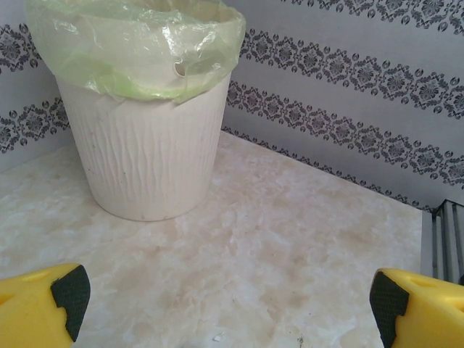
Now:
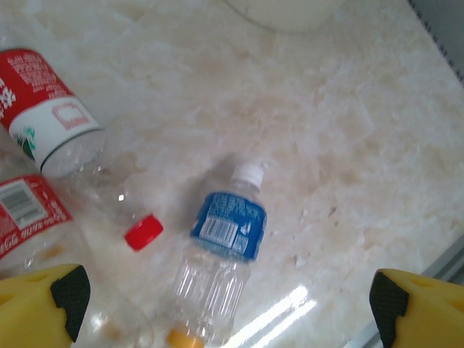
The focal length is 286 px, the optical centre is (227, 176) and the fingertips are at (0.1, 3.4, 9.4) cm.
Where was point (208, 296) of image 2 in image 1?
out of view
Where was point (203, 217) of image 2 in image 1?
out of view
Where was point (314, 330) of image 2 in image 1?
out of view
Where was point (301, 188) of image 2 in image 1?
[261, 338]
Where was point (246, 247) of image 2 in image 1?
out of view
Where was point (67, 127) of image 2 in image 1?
out of view
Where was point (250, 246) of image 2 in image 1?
out of view
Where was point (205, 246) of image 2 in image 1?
out of view
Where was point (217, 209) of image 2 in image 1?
out of view
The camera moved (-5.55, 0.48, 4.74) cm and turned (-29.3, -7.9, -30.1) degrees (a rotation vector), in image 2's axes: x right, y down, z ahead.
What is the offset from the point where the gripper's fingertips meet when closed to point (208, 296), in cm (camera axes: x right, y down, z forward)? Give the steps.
Match in image 1: out of view, so can't triangulate
Estimated depth ≈ 25.2 cm
Right of the camera = (x - centre x) × depth / focal length = (208 - 227) × 25.2 / 286 = -1.7 cm
Down from the camera = (y - centre y) × depth / focal length = (296 - 176) × 25.2 / 286 = 10.6 cm
Offset = (right, down, depth) - fingertips = (-1.7, 10.6, 25.2) - (0.1, 3.4, 9.4) = (-1.8, 7.2, 15.8) cm
Between the fingers? no
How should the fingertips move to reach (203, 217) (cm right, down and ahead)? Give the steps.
Match in image 1: out of view, so can't triangulate
Estimated depth ≈ 25.2 cm
Right of the camera = (x - centre x) × depth / focal length = (203 - 227) × 25.2 / 286 = -2.1 cm
Down from the camera = (y - centre y) × depth / focal length = (217 - 176) × 25.2 / 286 = 3.6 cm
Offset = (right, down, depth) - fingertips = (-2.1, 3.6, 25.2) - (0.1, 3.4, 9.4) = (-2.2, 0.2, 15.8) cm
Between the fingers? no
